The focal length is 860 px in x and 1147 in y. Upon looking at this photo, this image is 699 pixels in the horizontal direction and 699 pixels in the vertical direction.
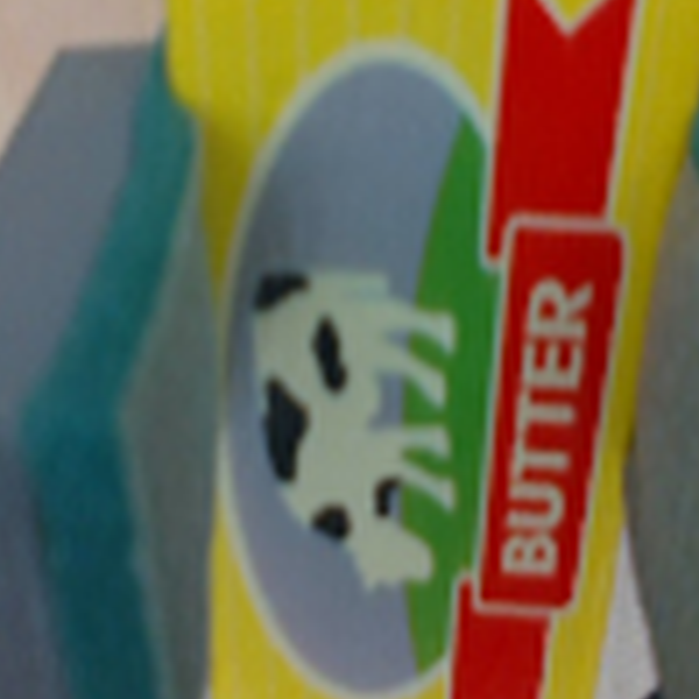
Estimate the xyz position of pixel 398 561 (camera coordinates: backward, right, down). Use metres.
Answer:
(-0.091, 0.005, 0.017)

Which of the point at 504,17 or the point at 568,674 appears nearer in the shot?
the point at 504,17

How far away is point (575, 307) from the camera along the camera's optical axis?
8.0 cm

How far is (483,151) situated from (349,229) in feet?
0.042

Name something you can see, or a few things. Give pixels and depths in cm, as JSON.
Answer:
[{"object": "yellow butter block", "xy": [427, 293], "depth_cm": 8.0}]

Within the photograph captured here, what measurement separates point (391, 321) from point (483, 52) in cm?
2.0

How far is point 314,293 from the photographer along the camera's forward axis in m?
0.080

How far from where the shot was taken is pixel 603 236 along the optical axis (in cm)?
7.8

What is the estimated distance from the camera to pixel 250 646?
95 mm

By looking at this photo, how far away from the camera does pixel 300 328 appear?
0.081m

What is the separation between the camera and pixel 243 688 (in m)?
0.097

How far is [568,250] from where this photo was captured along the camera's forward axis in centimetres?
7.8

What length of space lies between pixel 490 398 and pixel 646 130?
0.023 m

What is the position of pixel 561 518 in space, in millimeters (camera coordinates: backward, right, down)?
(-89, 22, 13)

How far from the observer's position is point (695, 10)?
0.071 metres
